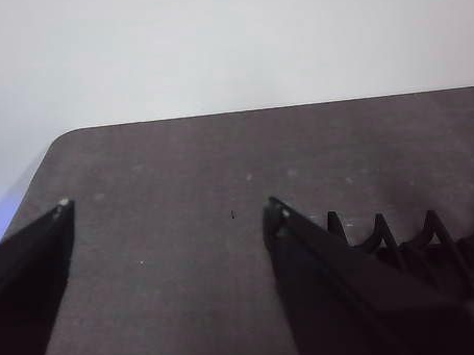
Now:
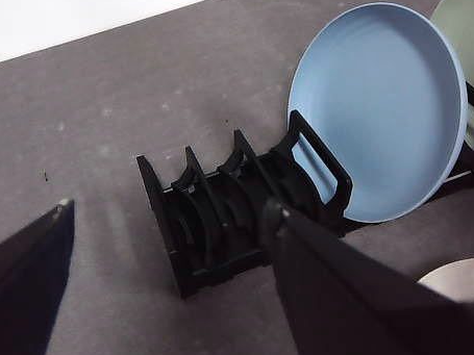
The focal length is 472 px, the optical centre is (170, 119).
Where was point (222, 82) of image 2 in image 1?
[410, 170]
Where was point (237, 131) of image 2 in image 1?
[430, 211]
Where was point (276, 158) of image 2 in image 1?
[465, 250]
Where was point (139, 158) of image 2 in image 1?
[329, 213]
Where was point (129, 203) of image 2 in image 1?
hidden
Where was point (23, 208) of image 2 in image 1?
[211, 235]
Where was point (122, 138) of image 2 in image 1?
[304, 199]
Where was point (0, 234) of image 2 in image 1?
[190, 251]
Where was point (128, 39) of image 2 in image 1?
[317, 116]
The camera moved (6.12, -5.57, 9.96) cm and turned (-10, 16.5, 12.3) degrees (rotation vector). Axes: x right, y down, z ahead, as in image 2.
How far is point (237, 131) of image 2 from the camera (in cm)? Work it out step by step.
In image 1: (430, 211)
Lens distortion: small
Corrected for the turn = (430, 211) rotated by (10, -16.5, -12.3) degrees = (276, 85)
Parallax in y = 85 − 131 = -46 px
Pixels from centre = 85 − 119 = -34 px
Depth = (focal length × move down − pixels from centre × move ahead) ÷ parallax = (472 × (-5.57) − (-34) × 9.96) ÷ (-46) = (-2629.04 − (-338.64)) ÷ (-46) = -2290.4 ÷ (-46) = 49.8 cm
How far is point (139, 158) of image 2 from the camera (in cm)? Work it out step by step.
In image 1: (329, 213)
Lens distortion: small
Corrected for the turn = (329, 213) rotated by (10, -16.5, -12.3) degrees = (193, 107)
Parallax in x = 193 − 139 = 54 px
Pixels from centre = 193 − 170 = 23 px
Depth = (focal length × move right − pixels from centre × move ahead) ÷ parallax = (472 × 6.12 − 23 × 9.96) ÷ 54 = (2888.64 − 229.08) ÷ 54 = 2659.56 ÷ 54 = 49.3 cm
